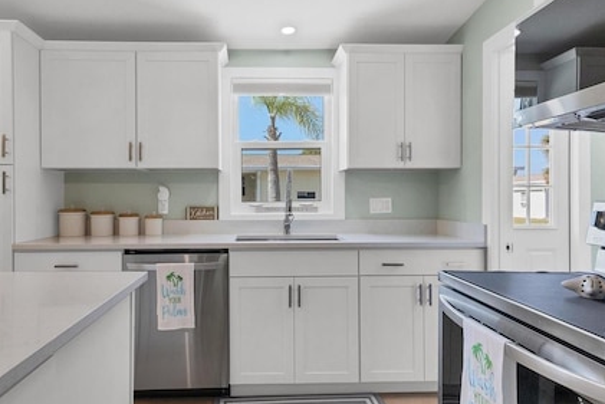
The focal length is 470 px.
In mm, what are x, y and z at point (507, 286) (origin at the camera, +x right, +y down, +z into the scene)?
(623, 258, 1483)

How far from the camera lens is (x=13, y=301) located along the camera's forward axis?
3.35 ft

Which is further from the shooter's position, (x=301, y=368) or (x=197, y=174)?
(x=197, y=174)

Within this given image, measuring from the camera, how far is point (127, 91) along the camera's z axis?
2930mm

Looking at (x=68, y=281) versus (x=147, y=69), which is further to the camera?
(x=147, y=69)

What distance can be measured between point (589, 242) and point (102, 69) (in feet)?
9.12

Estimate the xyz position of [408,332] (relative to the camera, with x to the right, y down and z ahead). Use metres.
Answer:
(0.61, 0.76, 2.79)

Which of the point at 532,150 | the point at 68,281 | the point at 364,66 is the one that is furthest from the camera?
the point at 364,66

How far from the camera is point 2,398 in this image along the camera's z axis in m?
0.66

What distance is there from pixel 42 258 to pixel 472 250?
8.18 feet

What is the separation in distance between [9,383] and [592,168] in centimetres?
228

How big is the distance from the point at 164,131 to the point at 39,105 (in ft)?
2.65

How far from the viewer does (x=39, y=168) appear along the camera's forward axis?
2.85 meters

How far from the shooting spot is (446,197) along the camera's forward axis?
334 cm

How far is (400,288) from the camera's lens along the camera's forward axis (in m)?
2.79

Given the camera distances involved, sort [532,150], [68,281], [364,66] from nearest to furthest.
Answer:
[68,281], [532,150], [364,66]

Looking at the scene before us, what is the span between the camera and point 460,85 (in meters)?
3.13

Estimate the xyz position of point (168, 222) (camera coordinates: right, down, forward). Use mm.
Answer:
(-966, 144, 3282)

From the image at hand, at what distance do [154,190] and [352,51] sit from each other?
1.69 meters

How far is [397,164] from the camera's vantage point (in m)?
3.12

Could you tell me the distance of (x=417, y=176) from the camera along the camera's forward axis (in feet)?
11.4

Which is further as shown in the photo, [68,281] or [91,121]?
[91,121]

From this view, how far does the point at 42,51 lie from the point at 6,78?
39 centimetres
